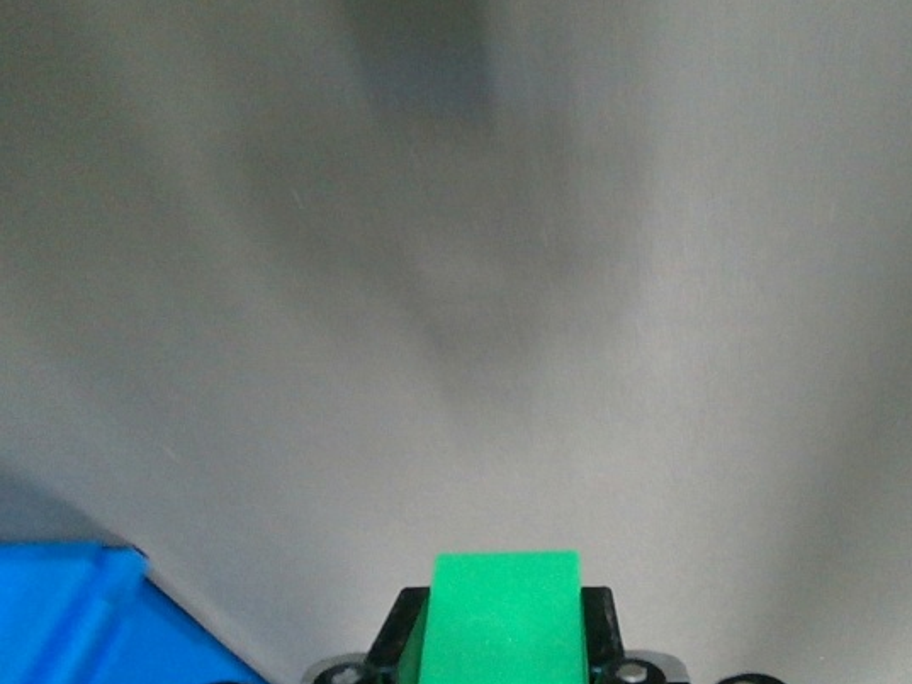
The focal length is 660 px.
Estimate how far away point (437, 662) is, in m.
0.132
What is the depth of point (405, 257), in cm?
24.5
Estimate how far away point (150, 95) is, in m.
0.206
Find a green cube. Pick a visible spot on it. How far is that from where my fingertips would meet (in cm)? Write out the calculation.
Where the fingertips would meet: pixel (507, 653), depth ≈ 16.4 cm
Green cube: pixel (503, 678), depth ≈ 12.9 cm
Forward = object depth - fingertip depth = 12.9 - 16.4 = -3.5 cm
Right of the fingertips ≈ 0.1 cm
Down from the fingertips ≈ -0.8 cm
Straight-line distance = √(forward² + right² + down²) = √((-3.5)² + 0.1² + (-0.8)²) = 3.6 cm
